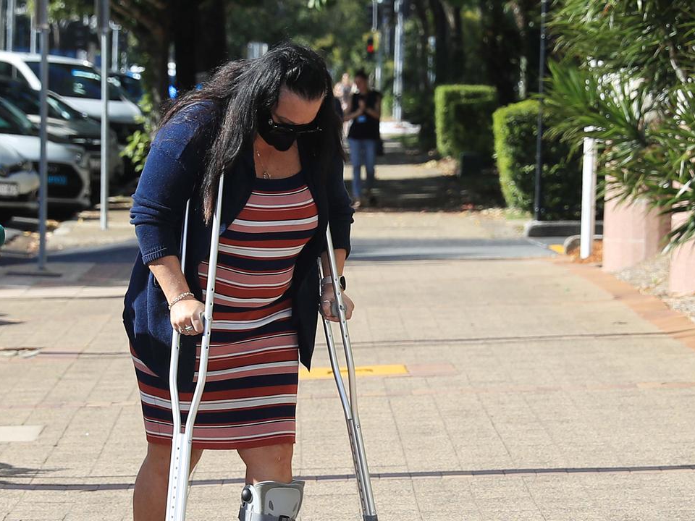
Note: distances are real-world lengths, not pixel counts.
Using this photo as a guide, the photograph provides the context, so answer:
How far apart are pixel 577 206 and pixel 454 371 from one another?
7.93 meters

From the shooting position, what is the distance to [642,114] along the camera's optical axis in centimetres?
958

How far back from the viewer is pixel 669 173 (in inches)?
348

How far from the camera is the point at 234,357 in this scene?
3.69m

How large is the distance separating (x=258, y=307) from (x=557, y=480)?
2.11 metres

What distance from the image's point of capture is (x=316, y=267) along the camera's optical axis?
12.8 ft

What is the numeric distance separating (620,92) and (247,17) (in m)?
36.0

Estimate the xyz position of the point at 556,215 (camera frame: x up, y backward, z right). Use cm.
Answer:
(52, -1497, 243)

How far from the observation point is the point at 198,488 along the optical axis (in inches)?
208

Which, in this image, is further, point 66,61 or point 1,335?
point 66,61

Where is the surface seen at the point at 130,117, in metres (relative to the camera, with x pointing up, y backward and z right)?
(2.45, -21.83, -3.71)

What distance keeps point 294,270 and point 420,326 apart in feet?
16.6

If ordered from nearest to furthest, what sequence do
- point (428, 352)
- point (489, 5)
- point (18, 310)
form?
point (428, 352)
point (18, 310)
point (489, 5)

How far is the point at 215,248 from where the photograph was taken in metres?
3.51

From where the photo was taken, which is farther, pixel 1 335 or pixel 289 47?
pixel 1 335

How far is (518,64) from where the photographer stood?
22.0 m

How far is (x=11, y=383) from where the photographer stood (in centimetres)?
729

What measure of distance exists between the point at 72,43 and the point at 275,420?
27.2 meters

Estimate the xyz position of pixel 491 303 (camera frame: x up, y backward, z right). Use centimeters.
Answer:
(-33, -974, 109)

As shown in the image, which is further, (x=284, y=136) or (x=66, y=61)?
(x=66, y=61)

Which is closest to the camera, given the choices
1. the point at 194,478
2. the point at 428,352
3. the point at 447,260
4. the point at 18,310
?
the point at 194,478

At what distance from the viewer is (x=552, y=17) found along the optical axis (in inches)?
490

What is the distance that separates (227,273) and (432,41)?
38.8 meters
